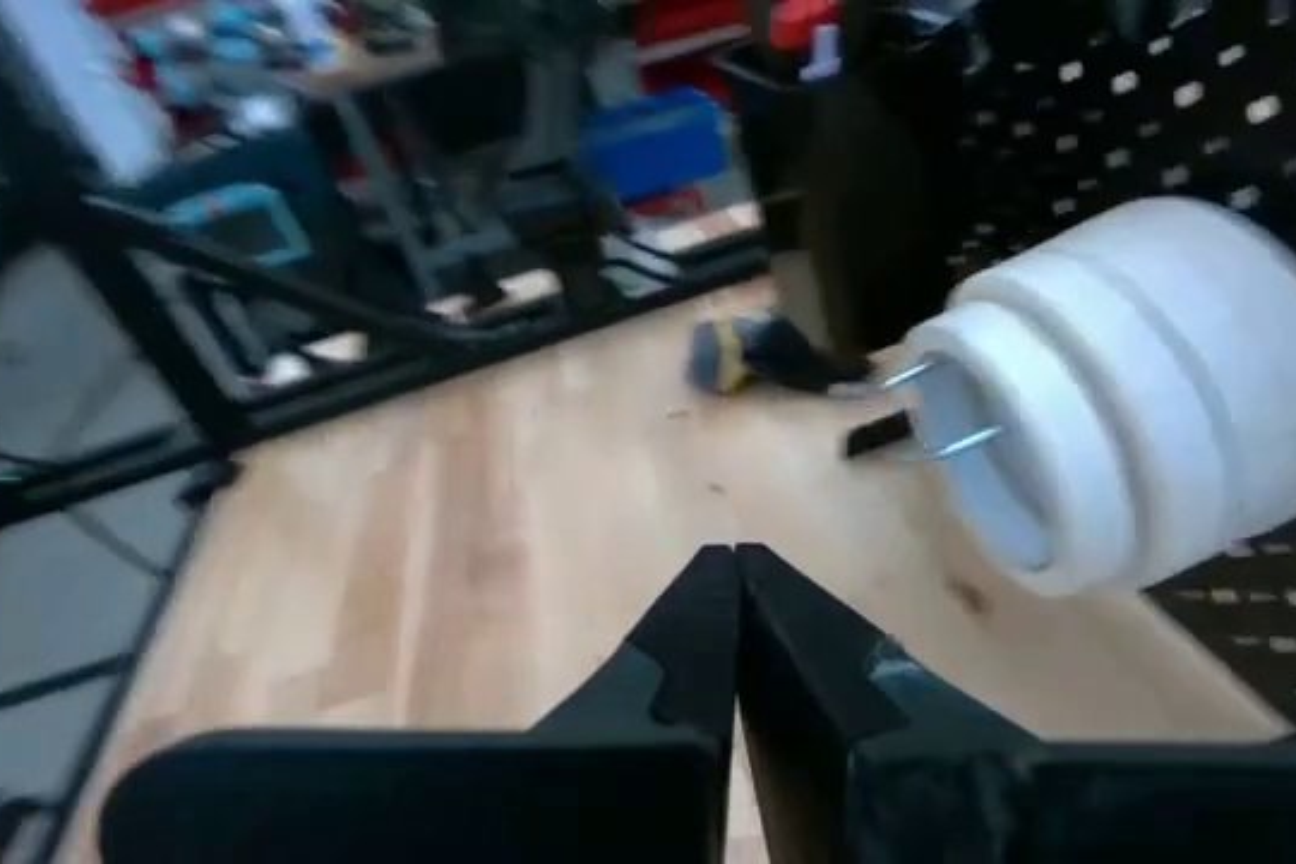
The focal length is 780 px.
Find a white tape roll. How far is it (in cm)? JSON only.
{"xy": [1064, 538], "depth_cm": 22.6}
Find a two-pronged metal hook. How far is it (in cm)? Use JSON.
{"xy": [925, 368], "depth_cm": 25.7}
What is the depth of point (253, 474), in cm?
68.8
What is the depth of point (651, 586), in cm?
45.9
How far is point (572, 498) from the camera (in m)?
0.543
